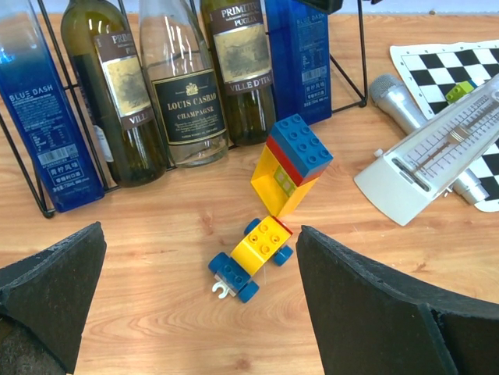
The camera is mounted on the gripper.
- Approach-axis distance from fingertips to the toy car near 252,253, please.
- Close to 8.5 centimetres.
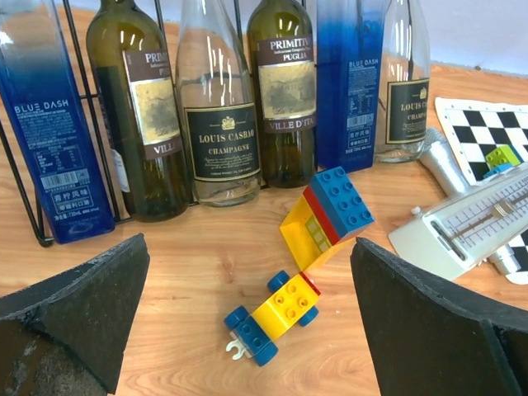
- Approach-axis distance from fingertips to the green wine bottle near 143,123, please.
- Close to 19.3 centimetres.
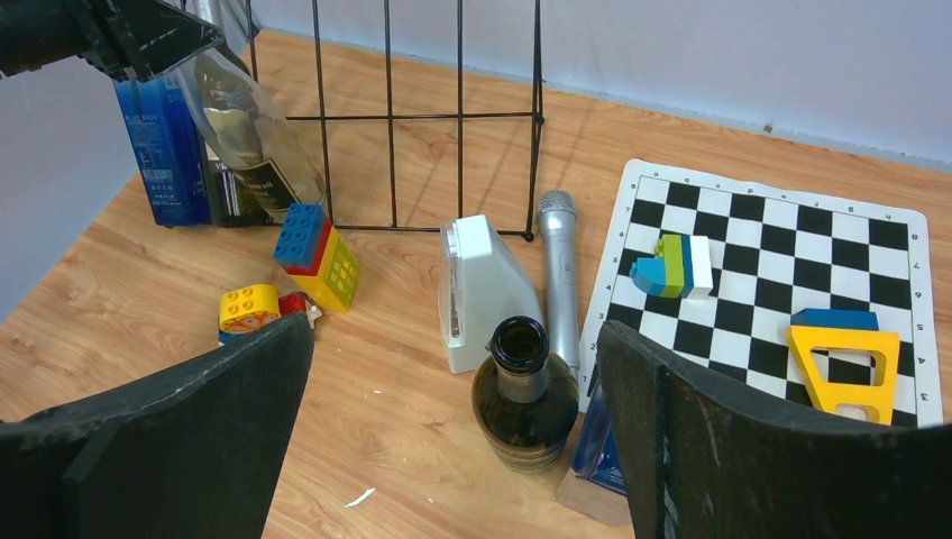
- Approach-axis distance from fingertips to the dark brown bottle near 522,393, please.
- Close to 3.7 centimetres.
